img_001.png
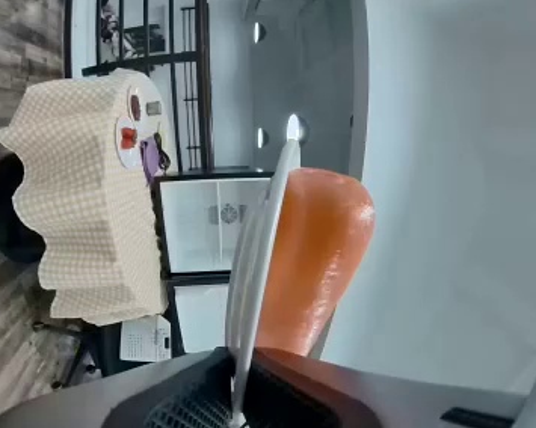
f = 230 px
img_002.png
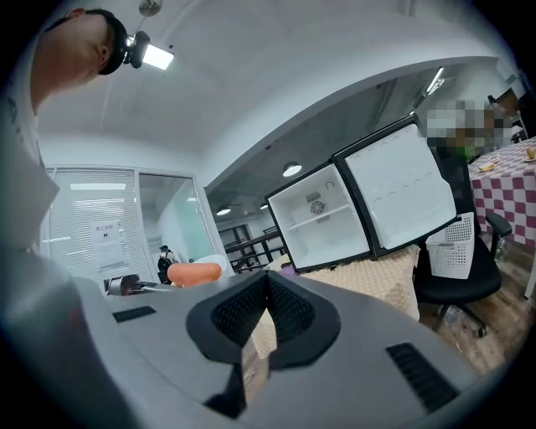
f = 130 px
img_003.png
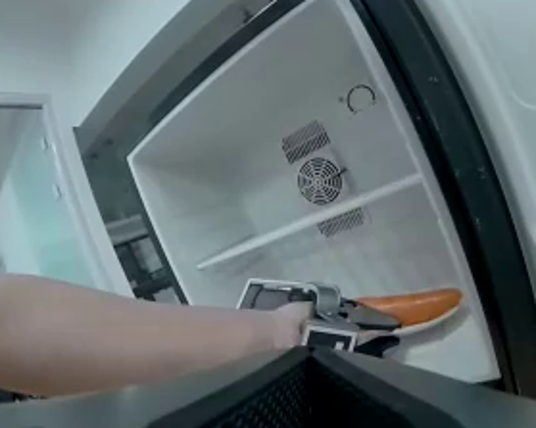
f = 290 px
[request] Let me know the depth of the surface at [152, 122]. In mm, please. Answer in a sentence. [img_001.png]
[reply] From the lens, the surface at [152, 122] is about 779 mm away.
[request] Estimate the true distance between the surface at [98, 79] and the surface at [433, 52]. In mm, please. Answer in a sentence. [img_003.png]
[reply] Between the surface at [98, 79] and the surface at [433, 52], the distance is 1882 mm.
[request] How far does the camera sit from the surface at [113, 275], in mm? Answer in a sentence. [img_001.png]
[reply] The surface at [113, 275] is at a depth of 466 mm.
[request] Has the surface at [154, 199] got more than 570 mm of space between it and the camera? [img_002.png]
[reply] Yes
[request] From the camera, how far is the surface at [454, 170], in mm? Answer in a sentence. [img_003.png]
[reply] The surface at [454, 170] appears at a camera distance of 152 mm.
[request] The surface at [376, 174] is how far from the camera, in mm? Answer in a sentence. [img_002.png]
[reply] Relative to the camera, the surface at [376, 174] sits at a depth of 352 mm.
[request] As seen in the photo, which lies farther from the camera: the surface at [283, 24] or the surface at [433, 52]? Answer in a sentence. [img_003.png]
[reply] Given the surface at [283, 24] and the surface at [433, 52], the farther one from the lens is the surface at [283, 24].
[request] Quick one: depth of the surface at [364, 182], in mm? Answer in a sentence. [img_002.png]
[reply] The estimated depth of the surface at [364, 182] from the camera is 377 mm.
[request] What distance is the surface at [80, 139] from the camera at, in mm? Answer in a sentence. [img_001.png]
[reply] The depth of the surface at [80, 139] is 405 mm.
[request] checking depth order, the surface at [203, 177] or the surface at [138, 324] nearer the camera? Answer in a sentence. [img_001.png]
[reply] Out of the surface at [203, 177] and the surface at [138, 324], closest to the camera is the surface at [203, 177].
